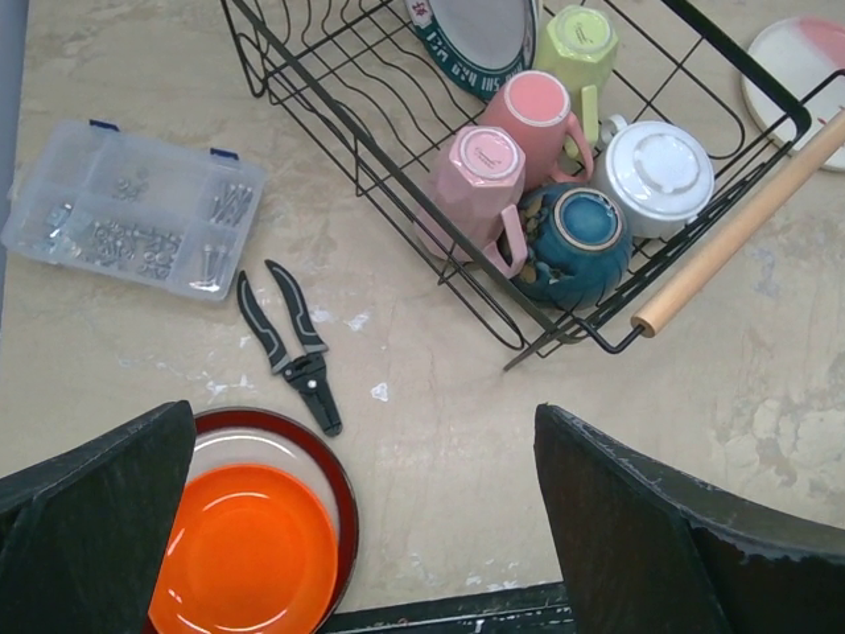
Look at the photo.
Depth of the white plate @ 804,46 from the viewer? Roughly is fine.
0.68m
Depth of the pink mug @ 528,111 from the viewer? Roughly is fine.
0.47m
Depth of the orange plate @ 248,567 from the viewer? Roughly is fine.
0.46m
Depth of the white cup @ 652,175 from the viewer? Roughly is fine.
0.52m
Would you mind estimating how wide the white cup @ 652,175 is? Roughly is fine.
0.11m
